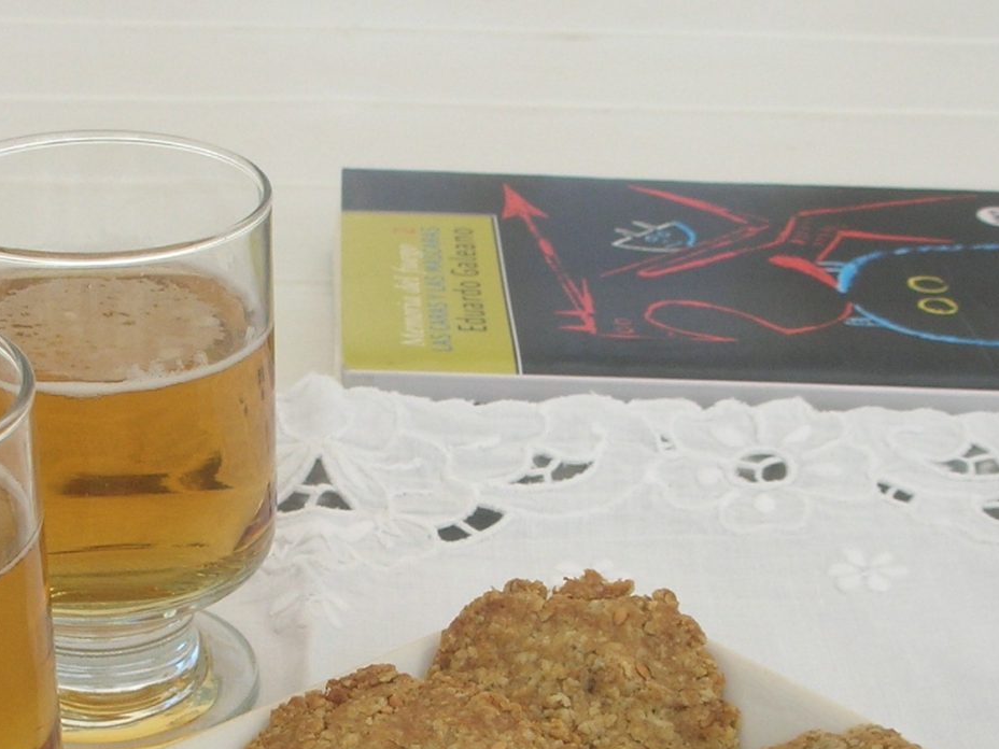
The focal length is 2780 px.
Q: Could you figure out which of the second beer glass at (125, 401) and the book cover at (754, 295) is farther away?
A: My answer is the book cover.
